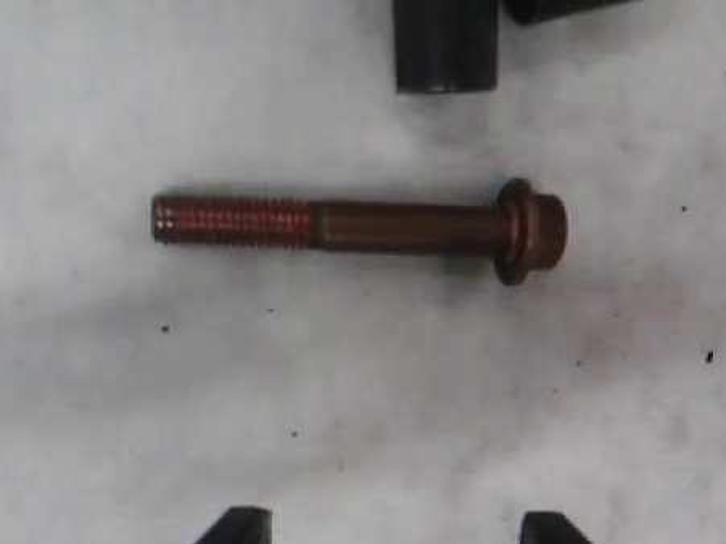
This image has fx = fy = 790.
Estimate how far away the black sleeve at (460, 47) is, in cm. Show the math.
True size: about 1.7 cm
Endpoints: (395, 47), (496, 47)
Apparent size = 496 - 395 = 101 px
Distance from the camera = focal length * true size / apparent size = 790 * 1.7 / 101 = 13.3 cm
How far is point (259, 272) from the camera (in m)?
0.150
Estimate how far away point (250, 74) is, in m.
0.137
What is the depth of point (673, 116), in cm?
15.9
